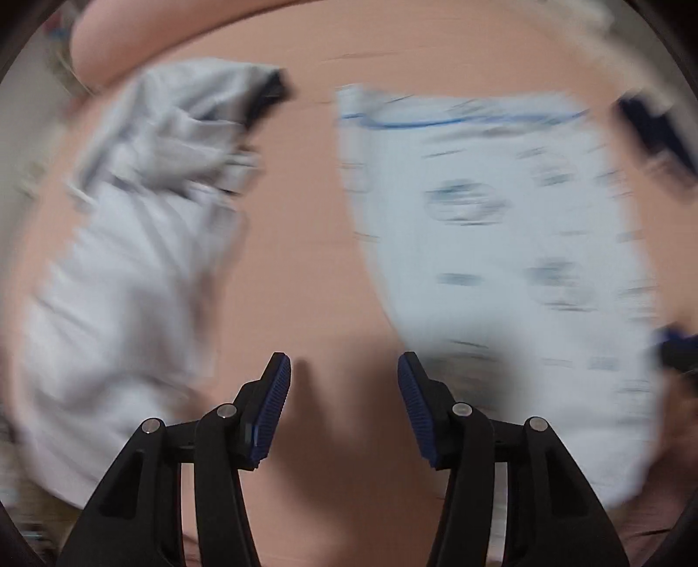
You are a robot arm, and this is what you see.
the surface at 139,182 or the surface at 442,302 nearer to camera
The surface at 442,302.
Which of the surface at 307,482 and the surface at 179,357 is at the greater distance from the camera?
The surface at 179,357.
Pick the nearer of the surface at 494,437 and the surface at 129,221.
The surface at 494,437.
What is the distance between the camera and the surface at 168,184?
157 mm.
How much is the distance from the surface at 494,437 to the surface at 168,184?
234 mm.
